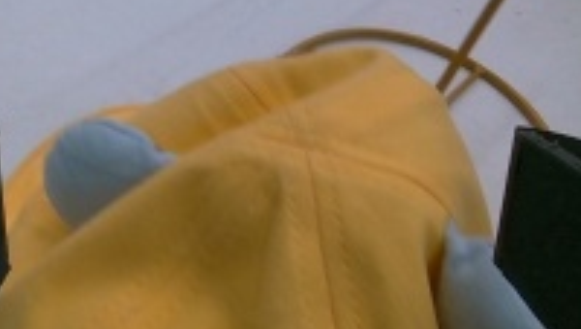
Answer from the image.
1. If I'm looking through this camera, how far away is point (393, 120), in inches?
It's roughly 6.9 inches from the lens.
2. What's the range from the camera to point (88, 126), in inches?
Its depth is about 6.6 inches.
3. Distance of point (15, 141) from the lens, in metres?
The camera is 0.276 metres from point (15, 141).
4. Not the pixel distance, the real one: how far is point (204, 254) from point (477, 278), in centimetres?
My estimate is 6.5 centimetres.
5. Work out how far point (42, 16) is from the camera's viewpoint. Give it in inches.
I'd estimate 12.9 inches.
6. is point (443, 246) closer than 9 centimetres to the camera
no
